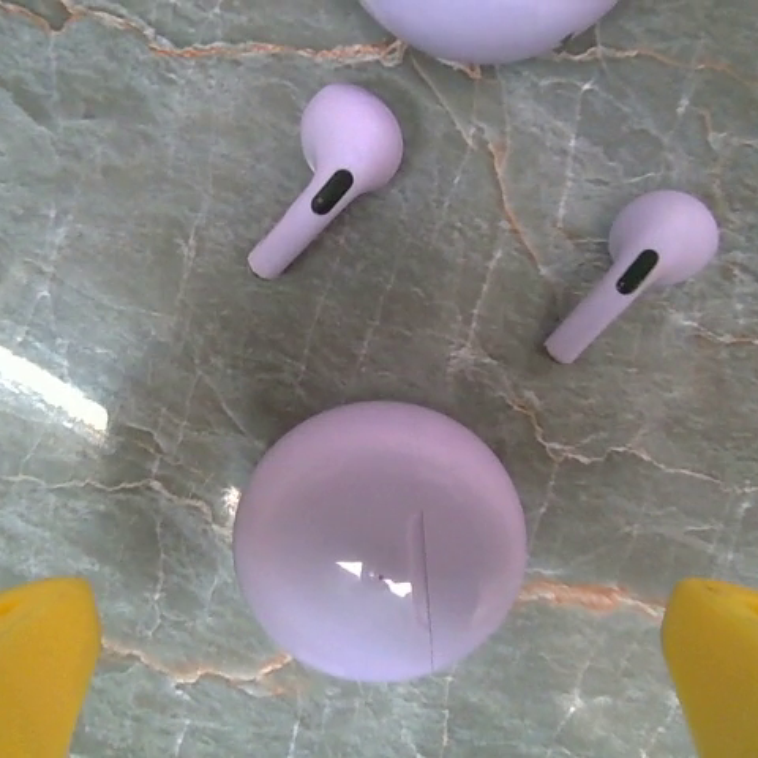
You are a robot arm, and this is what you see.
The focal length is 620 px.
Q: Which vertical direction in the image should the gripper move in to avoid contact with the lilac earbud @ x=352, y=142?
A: down
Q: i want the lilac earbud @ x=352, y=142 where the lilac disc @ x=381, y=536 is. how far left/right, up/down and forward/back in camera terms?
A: right: 0.4cm, then down: 5.9cm, then forward: 0.6cm
